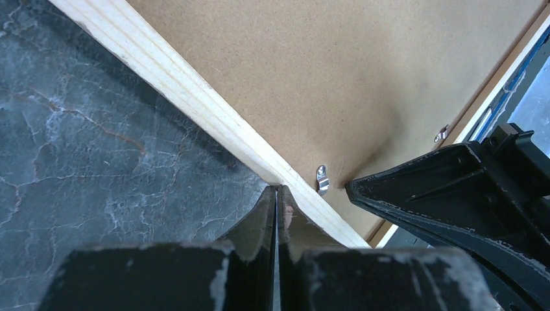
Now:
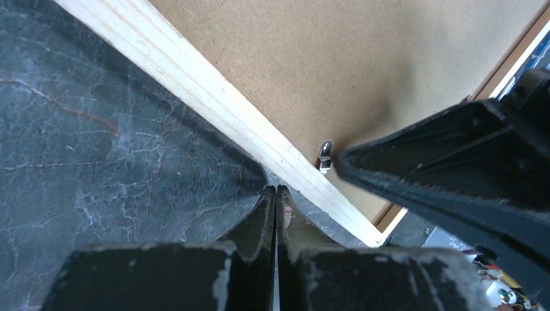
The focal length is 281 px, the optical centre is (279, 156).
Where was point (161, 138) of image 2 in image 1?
[177, 157]
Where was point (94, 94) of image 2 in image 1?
[129, 121]
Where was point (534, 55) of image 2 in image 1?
[506, 90]
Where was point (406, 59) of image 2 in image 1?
[384, 94]
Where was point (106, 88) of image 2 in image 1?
[138, 116]
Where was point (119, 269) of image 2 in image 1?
on the gripper
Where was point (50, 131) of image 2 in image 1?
[94, 149]
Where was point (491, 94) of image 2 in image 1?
[467, 124]
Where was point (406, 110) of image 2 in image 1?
[391, 139]
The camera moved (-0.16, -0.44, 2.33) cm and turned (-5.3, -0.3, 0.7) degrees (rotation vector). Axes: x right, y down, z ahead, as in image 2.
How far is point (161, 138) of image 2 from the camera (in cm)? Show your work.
Match in image 1: (177, 157)
Lens distortion: small
Corrected for the turn = (177, 157) rotated by (5.3, 0.3, -0.7) degrees = (178, 132)
Disparity in x = 178 − 161 = 17 px
Pixels from centre = 178 − 279 = -101 px
Depth = (focal length × move right − pixels from centre × move ahead) / disparity = (281 × (-0.16) − (-101) × 2.33) / 17 = (-44.96 − (-235.33)) / 17 = 190.37 / 17 = 11.2 cm
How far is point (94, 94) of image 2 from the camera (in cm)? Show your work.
Match in image 1: (129, 121)
Lens distortion: small
Corrected for the turn = (129, 121) rotated by (5.3, 0.3, -0.7) degrees = (128, 96)
Disparity in x = 128 − 94 = 34 px
Pixels from centre = 128 − 279 = -151 px
Depth = (focal length × move right − pixels from centre × move ahead) / disparity = (281 × (-0.16) − (-151) × 2.33) / 34 = (-44.96 − (-351.83)) / 34 = 306.87 / 34 = 9.0 cm
